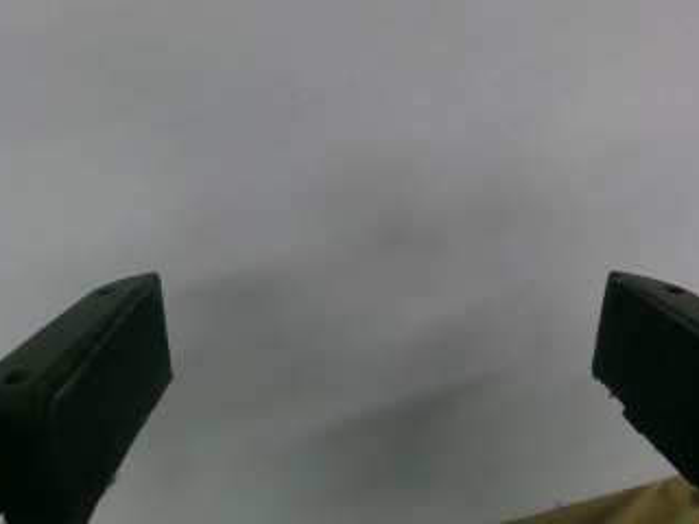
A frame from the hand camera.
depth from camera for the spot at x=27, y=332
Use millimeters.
130 millimeters
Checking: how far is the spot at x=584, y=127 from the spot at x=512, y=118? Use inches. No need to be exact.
1 inch
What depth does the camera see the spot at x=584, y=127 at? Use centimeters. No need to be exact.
14 centimeters
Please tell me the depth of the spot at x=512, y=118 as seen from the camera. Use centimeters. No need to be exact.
14 centimeters
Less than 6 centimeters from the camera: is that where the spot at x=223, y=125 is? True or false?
false
